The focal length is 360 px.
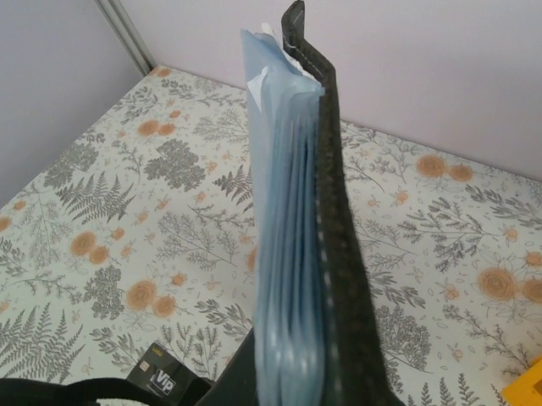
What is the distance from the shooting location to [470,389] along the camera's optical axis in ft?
1.134

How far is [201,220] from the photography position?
1.772 ft

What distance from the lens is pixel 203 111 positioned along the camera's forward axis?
675 millimetres

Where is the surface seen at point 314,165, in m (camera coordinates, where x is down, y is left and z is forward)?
(-0.008, -0.009, 0.074)

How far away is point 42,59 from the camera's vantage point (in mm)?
657

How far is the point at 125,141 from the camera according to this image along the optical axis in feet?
2.223

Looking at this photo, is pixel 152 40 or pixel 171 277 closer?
pixel 171 277

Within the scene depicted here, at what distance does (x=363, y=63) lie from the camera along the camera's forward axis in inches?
18.61

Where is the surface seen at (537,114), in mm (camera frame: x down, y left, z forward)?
(-99, -297, 383)

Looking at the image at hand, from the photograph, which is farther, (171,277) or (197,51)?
(197,51)

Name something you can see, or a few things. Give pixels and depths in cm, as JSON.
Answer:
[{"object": "card holder", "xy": [300, 255], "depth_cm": 6.4}]

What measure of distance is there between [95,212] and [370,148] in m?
0.444

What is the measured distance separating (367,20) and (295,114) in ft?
1.322

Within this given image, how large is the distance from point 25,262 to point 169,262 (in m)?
0.241

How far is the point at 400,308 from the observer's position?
405mm

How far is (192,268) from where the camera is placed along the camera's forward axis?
49.8cm

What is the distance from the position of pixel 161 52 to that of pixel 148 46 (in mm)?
36

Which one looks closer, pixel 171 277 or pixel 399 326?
pixel 399 326
